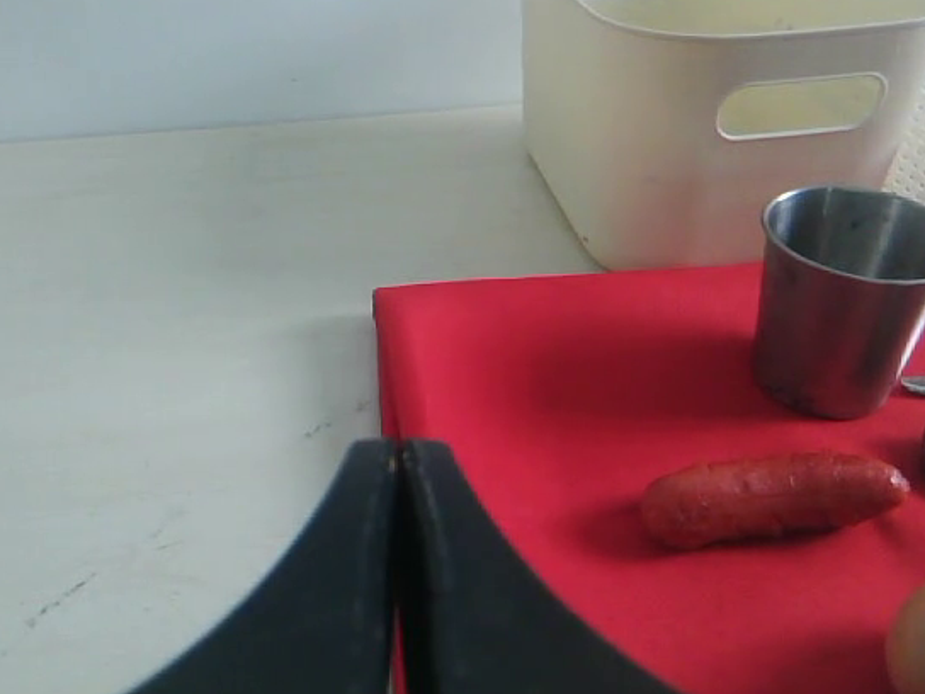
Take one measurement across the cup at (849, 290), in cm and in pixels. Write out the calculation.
Physical size: about 10.4 cm
Opposite edges: (840, 419), (857, 188)
Size in pixels = sqrt((857 - 840)^2 + (419 - 188)^2) = 232 px
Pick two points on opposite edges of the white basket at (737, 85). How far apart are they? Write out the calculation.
Physical size: about 23.4 cm
Opposite edges: (524, 94), (920, 86)
Size in pixels = sqrt((920 - 524)^2 + (94 - 86)^2) = 396 px
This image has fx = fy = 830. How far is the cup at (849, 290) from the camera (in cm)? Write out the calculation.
Depth = focal length * physical size / size in pixels = 830 * 10.4 / 232 = 37.2 cm
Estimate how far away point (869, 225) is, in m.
0.38
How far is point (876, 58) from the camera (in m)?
0.42
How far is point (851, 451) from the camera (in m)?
0.36
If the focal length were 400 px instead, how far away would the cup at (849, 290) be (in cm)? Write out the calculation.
Depth = focal length * physical size / size in pixels = 400 * 10.4 / 232 = 17.9 cm
